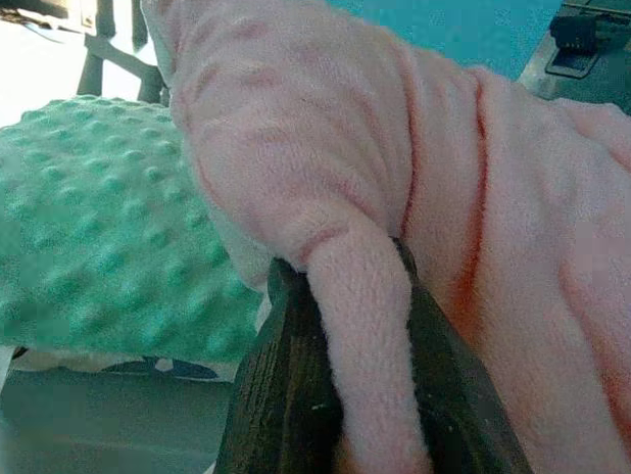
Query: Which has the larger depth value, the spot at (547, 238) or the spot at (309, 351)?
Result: spot at (547, 238)
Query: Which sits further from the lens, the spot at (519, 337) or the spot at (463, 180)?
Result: spot at (463, 180)
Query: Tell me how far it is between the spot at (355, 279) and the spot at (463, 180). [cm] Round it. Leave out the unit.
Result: 6
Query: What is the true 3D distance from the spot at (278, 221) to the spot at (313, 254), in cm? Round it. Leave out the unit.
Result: 1
